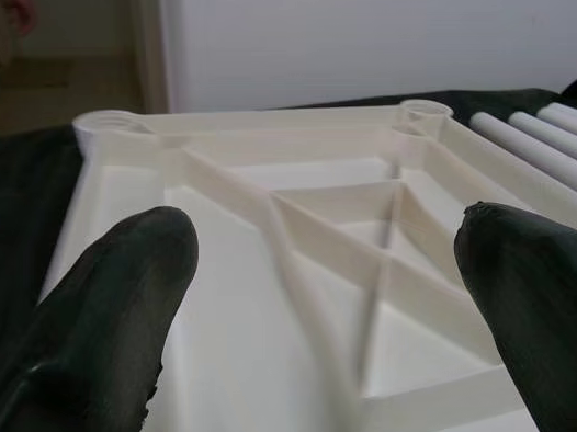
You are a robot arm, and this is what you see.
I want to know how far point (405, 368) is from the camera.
8.4 in.
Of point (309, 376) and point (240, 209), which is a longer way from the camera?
Point (240, 209).
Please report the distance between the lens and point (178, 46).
21.2 in.
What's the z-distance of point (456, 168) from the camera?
14.4 in.
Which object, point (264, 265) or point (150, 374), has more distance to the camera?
Point (264, 265).
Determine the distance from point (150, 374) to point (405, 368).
6.3 in.
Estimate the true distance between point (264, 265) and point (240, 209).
2.3 in.
